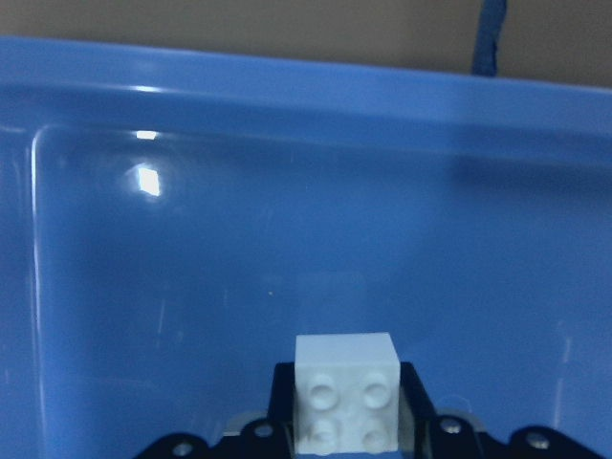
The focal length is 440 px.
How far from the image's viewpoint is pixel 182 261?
0.17 meters

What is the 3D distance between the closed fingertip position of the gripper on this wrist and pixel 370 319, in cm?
3.1

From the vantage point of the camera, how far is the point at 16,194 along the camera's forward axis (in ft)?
0.53

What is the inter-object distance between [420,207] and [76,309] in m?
0.14

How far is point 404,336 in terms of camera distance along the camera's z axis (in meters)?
0.18

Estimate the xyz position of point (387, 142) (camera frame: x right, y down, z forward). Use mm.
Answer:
(29, -33, 161)

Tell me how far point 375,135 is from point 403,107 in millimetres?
24

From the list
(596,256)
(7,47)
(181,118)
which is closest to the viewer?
(7,47)

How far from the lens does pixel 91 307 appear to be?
175mm

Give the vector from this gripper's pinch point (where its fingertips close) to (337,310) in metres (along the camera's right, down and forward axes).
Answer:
(-0.001, -0.026, 0.017)

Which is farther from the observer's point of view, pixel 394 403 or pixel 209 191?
pixel 209 191

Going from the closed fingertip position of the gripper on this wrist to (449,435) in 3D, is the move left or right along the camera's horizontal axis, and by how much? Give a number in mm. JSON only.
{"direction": "right", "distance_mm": 22}

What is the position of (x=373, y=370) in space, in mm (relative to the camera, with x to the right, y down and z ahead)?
(20, 43, 137)

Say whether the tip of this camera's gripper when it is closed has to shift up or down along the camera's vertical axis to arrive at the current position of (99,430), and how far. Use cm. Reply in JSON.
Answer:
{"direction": "down", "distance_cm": 2.7}

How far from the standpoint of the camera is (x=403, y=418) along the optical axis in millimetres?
137

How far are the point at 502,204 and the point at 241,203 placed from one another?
100 millimetres

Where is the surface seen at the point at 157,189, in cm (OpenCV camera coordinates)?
(-5.7, -1.6, 16.6)

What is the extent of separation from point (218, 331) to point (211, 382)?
2.3cm

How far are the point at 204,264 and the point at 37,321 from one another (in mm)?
70

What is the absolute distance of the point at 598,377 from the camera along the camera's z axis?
7.34 inches

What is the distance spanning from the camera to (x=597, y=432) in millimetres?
192

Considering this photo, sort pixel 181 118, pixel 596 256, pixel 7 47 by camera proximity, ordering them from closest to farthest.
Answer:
pixel 7 47, pixel 181 118, pixel 596 256

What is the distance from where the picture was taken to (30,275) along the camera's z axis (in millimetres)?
170

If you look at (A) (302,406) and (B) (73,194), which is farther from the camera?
(B) (73,194)

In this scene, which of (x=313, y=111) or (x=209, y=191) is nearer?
(x=313, y=111)

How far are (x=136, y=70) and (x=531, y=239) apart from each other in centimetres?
15.3

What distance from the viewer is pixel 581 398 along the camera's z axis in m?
0.19
